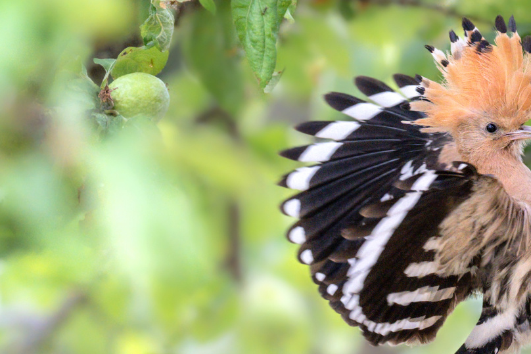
Q1. Depth estimate for the small green fruit at (139, 96), please. Reply in plain English.
A1. Measured from the camera, the small green fruit at (139, 96) is 30.9 in away.

Q2. Say the depth of the spot at (340, 279). Reply in plain English.
A2. Along the camera's viewing axis, the spot at (340, 279) is 36.3 in out.

Q3. The spot at (373, 186) — depth? Reply in plain English.
A3. From where the picture was taken, the spot at (373, 186) is about 36.0 in away.

Q4. what is distance of the spot at (399, 209) to the camera
Reply in plain English.
A4. The estimated depth of the spot at (399, 209) from the camera is 35.3 in.

Q5. How far away does the spot at (359, 163) sit from the point where this was shot? Reply in plain English.
A5. As far as I can tell, the spot at (359, 163) is 36.3 in from the camera.

